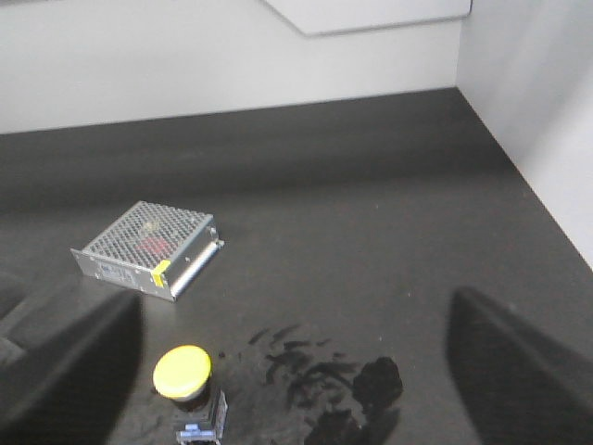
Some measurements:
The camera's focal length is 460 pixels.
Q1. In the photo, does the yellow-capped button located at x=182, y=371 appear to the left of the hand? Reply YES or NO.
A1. YES.

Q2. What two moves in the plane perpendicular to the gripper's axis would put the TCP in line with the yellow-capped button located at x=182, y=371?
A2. Left by 75 mm and down by 145 mm.

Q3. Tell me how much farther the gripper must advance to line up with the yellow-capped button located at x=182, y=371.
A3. 152 mm.

